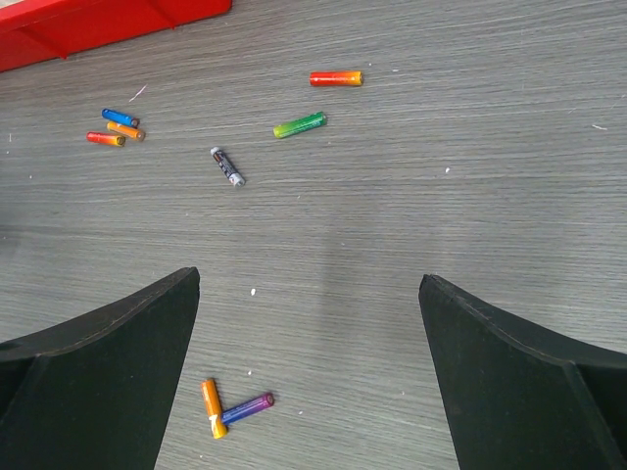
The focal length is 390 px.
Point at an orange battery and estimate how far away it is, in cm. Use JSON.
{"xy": [210, 392], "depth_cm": 29.6}
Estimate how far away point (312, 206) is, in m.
0.30
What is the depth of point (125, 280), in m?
0.35
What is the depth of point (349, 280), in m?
0.28
